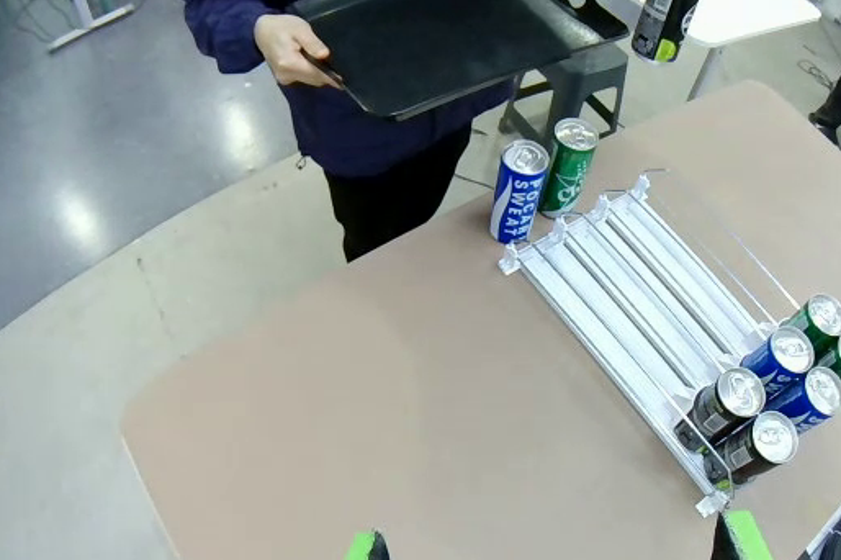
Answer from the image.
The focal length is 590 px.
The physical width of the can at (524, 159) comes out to 4.8 cm.
